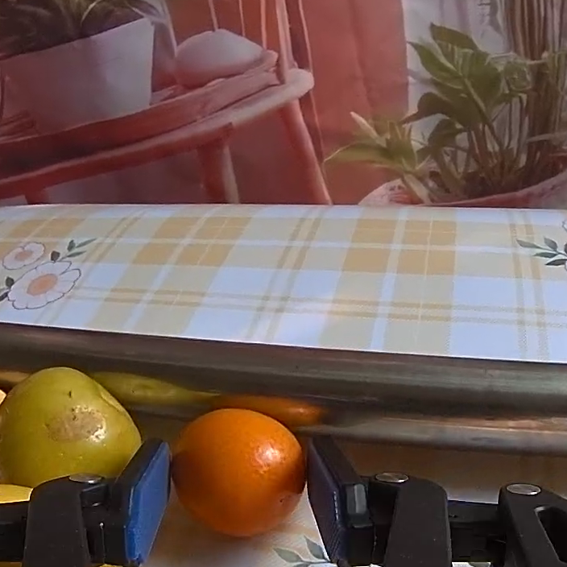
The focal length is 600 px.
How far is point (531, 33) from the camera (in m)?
0.60
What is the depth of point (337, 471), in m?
0.11
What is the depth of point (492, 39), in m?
0.59
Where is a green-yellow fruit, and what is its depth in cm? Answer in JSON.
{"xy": [62, 428], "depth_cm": 16.3}
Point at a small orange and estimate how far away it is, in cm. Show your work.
Position in the image: (239, 472)
Edge pixels: (238, 407), (238, 538)
Span in pixels = 538 - 407 = 131 px
True span ≈ 3.6 cm
Distance = focal length * true span / span in pixels = 600 * 3.6 / 131 = 16.5 cm
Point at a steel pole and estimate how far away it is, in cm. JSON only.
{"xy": [346, 383], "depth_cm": 17.2}
